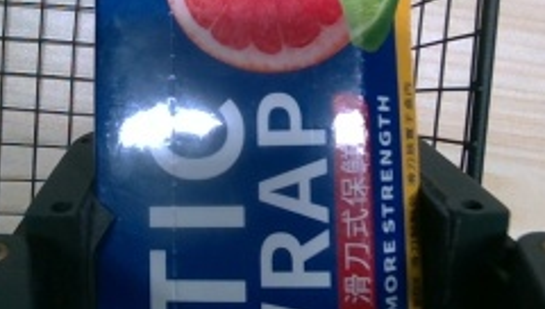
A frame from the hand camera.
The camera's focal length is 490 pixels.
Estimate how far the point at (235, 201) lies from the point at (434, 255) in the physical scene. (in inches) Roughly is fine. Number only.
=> 1
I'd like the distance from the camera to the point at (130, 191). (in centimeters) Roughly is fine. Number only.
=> 6
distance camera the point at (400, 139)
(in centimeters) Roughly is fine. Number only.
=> 7
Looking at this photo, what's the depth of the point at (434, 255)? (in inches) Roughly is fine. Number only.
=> 3
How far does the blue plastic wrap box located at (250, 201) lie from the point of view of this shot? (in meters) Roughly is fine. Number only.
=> 0.06
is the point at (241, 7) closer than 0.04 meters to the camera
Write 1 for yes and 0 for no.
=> 0
